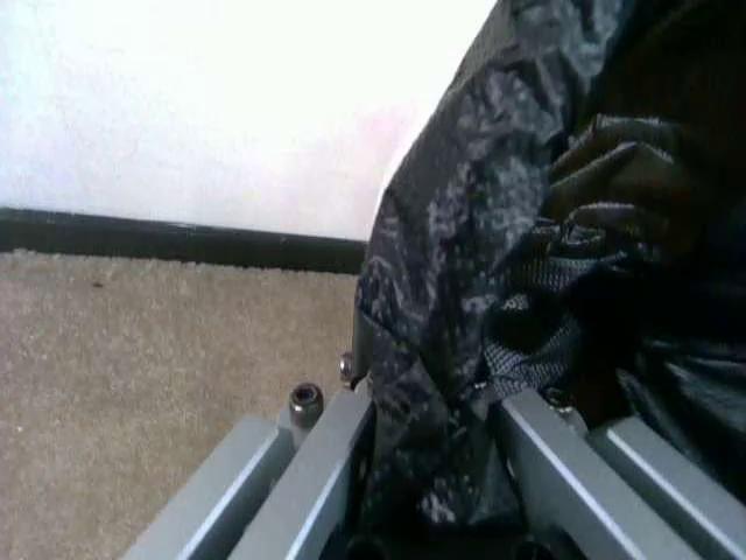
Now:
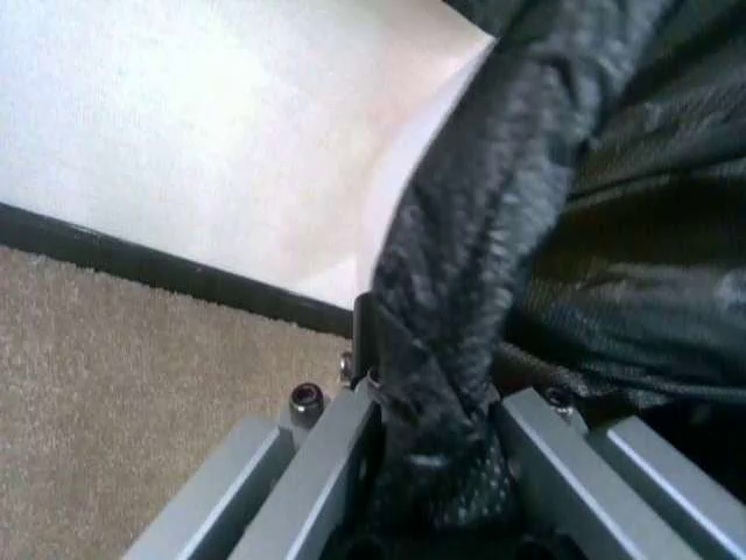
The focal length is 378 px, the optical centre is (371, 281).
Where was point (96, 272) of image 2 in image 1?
[197, 264]
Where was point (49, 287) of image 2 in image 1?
[163, 285]
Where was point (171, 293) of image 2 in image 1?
[262, 269]
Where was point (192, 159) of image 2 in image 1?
[263, 123]
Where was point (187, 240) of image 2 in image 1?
[269, 213]
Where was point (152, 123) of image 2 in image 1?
[223, 96]
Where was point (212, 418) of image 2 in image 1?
[315, 375]
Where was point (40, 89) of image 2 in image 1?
[131, 95]
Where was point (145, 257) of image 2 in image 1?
[235, 239]
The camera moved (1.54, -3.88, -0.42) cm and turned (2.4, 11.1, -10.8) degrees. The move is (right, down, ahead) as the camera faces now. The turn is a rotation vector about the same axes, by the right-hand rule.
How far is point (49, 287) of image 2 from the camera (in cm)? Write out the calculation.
Match in image 1: (163, 285)
Lens distortion: small
Without the rotation = (163, 285) rotated by (-2.4, -11.1, 10.8) degrees = (57, 250)
Disparity in y = 250 - 287 = -37 px
Pixels from centre = 250 - 281 = -31 px
Depth = (focal length * move down - pixels from centre * move ahead) / disparity = (378 * (-3.88) - (-31) * (-0.42)) / (-37) = (-1466.64 - 13.02) / (-37) = -1479.66 / (-37) = 40.0 cm
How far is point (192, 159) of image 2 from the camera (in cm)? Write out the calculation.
Match in image 1: (263, 123)
Lens distortion: small, but non-square pixels can throw off triangulation
Depth by eye ≈ 35.2 cm
